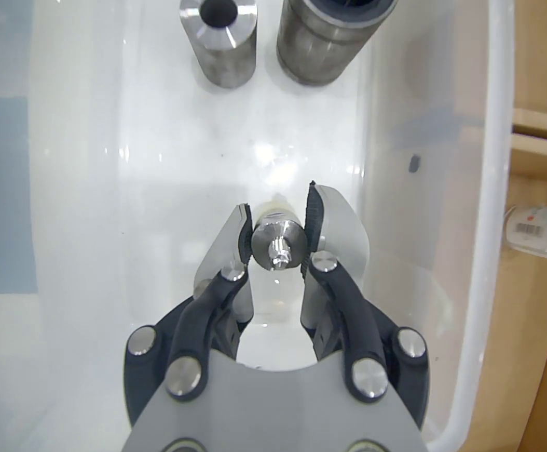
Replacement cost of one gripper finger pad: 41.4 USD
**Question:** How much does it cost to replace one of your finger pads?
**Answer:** 41.4 USD

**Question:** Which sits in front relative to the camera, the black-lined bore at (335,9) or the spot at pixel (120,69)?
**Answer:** The black-lined bore at (335,9)

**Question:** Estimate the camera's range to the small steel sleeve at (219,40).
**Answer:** 0.115 m

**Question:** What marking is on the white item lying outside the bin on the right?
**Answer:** A barcode and a small red mark

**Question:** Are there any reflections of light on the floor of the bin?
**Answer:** Yes, bright glare spots show on its shiny surface.

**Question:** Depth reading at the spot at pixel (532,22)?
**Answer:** 0.164 m

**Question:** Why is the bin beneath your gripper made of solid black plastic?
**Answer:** It isn't black; the bin is a pale, translucent white.

